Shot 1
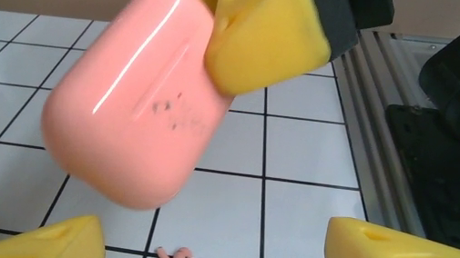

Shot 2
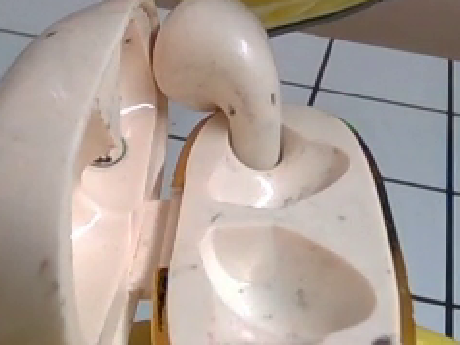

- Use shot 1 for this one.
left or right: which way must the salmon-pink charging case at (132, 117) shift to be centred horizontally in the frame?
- Right.
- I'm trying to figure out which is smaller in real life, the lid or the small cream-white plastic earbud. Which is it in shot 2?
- The small cream-white plastic earbud.
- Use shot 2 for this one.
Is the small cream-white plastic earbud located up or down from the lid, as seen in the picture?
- Up.
